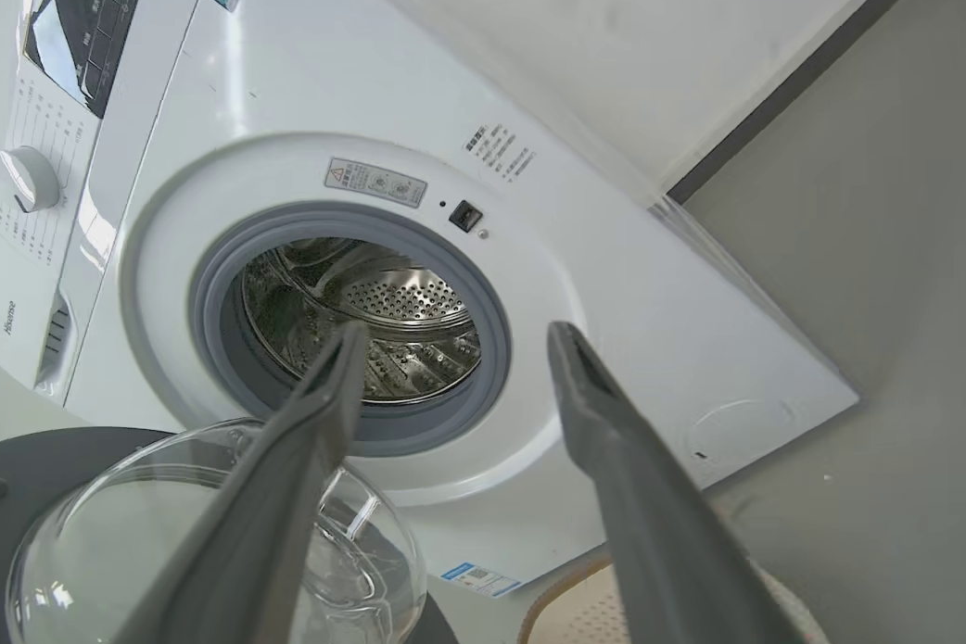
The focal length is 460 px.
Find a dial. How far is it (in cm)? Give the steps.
Location: (27, 174)
Endpoints: (20, 147), (38, 209)
Size in pixels = √((38 - 20)² + (209 - 147)²) = 65 px
Actual size ≈ 5.3 cm
Distance from the camera = focal length × actual size / size in pixels = 460 × 5.3 / 65 = 37.5 cm
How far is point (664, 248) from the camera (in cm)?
38.4
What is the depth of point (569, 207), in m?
0.368
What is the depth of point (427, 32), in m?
0.303
